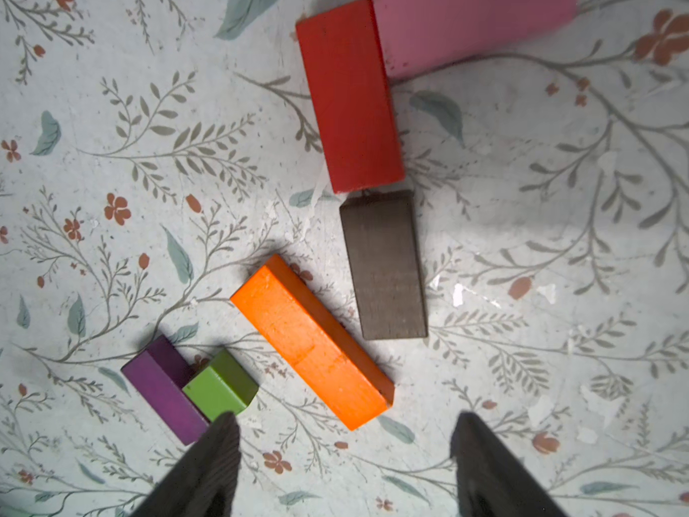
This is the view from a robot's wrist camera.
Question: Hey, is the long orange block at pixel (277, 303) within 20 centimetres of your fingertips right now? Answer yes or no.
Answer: Yes.

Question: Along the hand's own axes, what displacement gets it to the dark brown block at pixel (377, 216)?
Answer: Right 0.9 centimetres, up 3.4 centimetres, forward 6.3 centimetres.

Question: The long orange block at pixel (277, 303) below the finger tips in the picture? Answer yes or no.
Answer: No.

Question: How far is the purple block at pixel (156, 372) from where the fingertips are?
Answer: Around 15.1 centimetres.

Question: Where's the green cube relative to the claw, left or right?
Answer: Left.

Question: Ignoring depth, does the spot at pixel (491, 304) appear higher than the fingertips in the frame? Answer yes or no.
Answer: Yes.

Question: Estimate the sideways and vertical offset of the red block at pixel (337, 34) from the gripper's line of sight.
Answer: Left 0.6 centimetres, up 9.4 centimetres.

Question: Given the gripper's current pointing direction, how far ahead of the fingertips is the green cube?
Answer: Around 6.9 centimetres.

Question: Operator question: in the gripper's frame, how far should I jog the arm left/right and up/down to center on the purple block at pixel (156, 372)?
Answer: Left 11.3 centimetres, down 6.3 centimetres.

